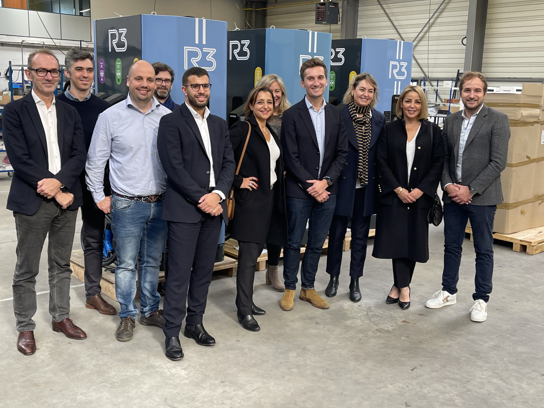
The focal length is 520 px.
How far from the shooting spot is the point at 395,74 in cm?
571

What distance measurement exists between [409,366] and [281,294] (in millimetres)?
1305

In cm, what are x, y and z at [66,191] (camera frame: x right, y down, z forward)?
(-114, -7, 288)

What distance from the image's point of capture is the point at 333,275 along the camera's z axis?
13.0 feet

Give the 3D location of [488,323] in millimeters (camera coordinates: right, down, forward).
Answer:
(1469, 810, 3495)

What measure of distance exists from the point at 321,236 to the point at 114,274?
1.56 m

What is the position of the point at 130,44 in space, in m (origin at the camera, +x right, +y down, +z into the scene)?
(-1.06, -1.20, 3.89)

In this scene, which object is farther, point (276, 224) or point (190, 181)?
point (276, 224)

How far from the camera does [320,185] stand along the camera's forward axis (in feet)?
11.1

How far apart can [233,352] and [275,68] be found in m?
2.72

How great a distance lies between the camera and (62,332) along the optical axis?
3177 mm

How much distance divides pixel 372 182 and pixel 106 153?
1813 millimetres

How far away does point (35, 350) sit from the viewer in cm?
293

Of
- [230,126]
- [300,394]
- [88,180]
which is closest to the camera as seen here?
[300,394]

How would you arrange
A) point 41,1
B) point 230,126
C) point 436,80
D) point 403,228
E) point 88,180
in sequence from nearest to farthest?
point 88,180
point 403,228
point 230,126
point 436,80
point 41,1

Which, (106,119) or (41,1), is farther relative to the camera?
(41,1)

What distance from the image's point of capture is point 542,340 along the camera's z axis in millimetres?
3247

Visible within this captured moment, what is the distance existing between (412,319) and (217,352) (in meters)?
1.41

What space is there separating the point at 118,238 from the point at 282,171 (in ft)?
3.59

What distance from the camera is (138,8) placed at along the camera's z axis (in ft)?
55.9

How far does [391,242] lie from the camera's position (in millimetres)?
3619

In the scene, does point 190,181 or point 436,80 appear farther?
point 436,80

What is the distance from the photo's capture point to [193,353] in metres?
2.95
